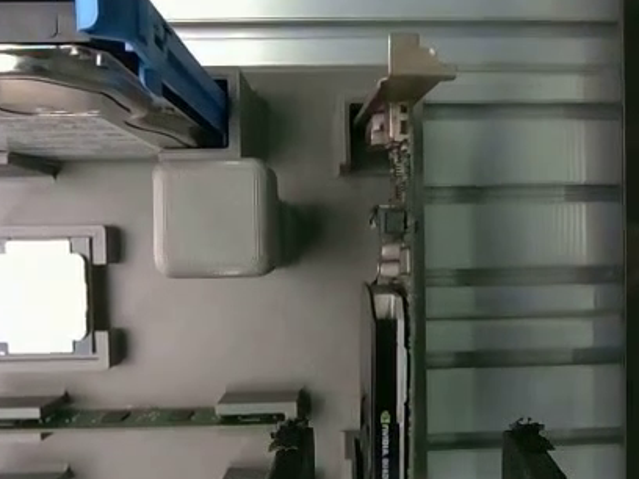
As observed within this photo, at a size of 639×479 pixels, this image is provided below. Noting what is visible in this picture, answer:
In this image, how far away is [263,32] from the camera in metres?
0.298

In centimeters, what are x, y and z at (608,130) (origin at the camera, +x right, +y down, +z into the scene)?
(13.8, -5.2, 28.4)

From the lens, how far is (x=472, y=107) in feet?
0.953

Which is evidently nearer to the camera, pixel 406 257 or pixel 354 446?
pixel 406 257

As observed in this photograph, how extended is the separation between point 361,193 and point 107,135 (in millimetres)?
114

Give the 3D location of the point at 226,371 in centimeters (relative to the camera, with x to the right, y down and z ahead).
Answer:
(-4.3, 6.2, 29.2)

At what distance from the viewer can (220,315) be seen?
0.959ft

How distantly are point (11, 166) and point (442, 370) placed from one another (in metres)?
0.209

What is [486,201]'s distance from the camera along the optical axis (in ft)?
0.950

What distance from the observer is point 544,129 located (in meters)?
0.287

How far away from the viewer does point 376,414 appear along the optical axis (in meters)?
0.213

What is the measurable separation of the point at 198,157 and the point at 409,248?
96mm

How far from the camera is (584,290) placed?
0.935 ft

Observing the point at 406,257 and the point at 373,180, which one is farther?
the point at 373,180

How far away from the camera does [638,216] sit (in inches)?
10.60

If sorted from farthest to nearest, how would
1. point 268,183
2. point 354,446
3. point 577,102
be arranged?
point 577,102 → point 354,446 → point 268,183

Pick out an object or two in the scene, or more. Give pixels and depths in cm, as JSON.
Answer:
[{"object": "gpu", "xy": [389, 410], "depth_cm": 21.2}, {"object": "RAM stick", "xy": [132, 417], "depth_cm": 27.9}, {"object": "CPU", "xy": [36, 295], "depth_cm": 28.1}, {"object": "pale metal bracket", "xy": [401, 83], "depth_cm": 18.0}, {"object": "hard drive", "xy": [32, 54], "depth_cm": 14.6}]

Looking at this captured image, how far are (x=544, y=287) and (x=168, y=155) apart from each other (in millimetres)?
180
